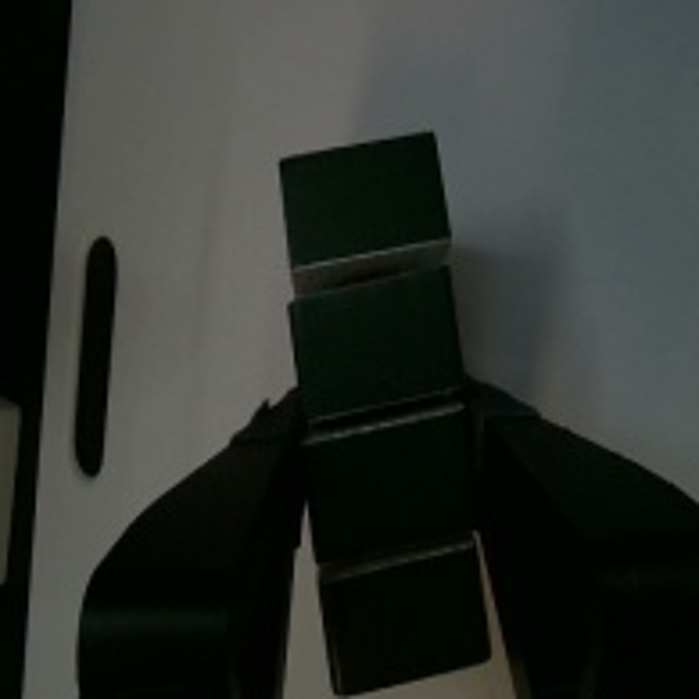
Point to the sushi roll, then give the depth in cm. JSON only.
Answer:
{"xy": [371, 335], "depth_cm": 11.2}

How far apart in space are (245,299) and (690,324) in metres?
0.139

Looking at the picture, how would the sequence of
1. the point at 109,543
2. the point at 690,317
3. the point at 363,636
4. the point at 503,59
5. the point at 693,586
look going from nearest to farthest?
1. the point at 693,586
2. the point at 363,636
3. the point at 690,317
4. the point at 503,59
5. the point at 109,543

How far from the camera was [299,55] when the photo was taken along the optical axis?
19.6cm

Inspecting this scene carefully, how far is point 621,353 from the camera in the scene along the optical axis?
0.147m

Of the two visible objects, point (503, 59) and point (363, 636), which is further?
point (503, 59)

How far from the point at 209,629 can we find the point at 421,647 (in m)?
0.053

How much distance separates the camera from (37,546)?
254mm

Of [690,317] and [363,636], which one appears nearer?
[363,636]

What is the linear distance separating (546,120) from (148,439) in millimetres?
169

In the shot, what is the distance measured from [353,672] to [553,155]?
4.51 inches

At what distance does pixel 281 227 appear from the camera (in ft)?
0.646

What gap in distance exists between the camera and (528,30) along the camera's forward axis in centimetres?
16.0

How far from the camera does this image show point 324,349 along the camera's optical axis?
113mm

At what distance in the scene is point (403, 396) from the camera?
0.365 ft

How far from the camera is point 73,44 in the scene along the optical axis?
25.2 centimetres

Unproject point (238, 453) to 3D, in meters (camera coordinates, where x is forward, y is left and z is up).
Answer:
(0.106, 0.021, -0.015)

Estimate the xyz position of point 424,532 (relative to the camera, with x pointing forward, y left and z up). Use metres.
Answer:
(0.110, -0.015, -0.027)
